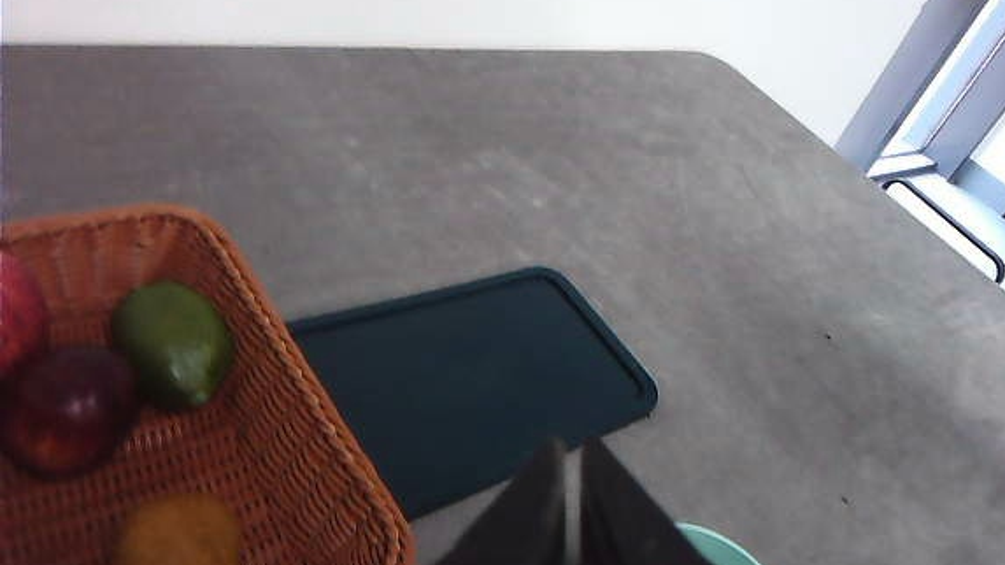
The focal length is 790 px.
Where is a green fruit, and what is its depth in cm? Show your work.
Position in the image: (178, 343)
Opposite edges: (144, 286), (207, 400)
Size in pixels = √((207 − 144)² + (400 − 286)²) = 130 px
Actual size ≈ 7.3 cm
Depth = focal length × actual size / size in pixels = 790 × 7.3 / 130 = 44.4 cm
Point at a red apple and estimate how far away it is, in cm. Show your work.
Position in the image: (67, 407)
Opposite edges: (69, 348), (69, 474)
Size in pixels = 474 − 348 = 126 px
Actual size ≈ 6.1 cm
Depth = focal length × actual size / size in pixels = 790 × 6.1 / 126 = 38.2 cm
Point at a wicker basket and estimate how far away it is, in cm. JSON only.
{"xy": [270, 448], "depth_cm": 43.8}
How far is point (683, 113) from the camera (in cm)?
106.3
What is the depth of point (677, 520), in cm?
54.3
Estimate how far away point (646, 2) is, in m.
1.119
